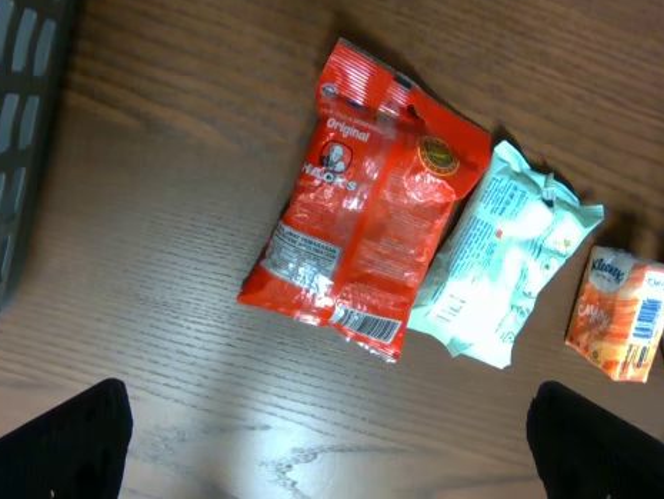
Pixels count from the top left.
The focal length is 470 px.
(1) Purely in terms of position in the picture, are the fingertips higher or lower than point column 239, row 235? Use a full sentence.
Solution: The fingertips are lower in the picture.
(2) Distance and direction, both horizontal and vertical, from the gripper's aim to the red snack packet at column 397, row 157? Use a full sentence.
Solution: In the plane normal to the approach direction, the tool must move to align with the red snack packet at column 397, row 157 by 4.1 centimetres right and 0.0 centimetres up.
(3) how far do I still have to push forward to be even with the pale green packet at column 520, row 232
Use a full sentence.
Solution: Counting only the direction the gripper points, the pale green packet at column 520, row 232 is ahead of the jaw tips by 18.7 centimetres.
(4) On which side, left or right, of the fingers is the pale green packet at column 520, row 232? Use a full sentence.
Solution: In the photo, the pale green packet at column 520, row 232 is found to the right of the gripper.
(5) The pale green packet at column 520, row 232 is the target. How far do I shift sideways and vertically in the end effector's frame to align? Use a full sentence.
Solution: The alignment correction needed for the pale green packet at column 520, row 232 in the gripper's own frame is 12.0 centimetres right and 4.7 centimetres down.
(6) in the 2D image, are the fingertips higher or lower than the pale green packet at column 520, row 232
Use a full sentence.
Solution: In the 2D image, the fingertips appear lower than the pale green packet at column 520, row 232.
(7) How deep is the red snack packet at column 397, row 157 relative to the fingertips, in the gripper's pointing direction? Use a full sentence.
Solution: Only counting the approach direction, the red snack packet at column 397, row 157 is forward of the fingertip plane by 18.3 centimetres.
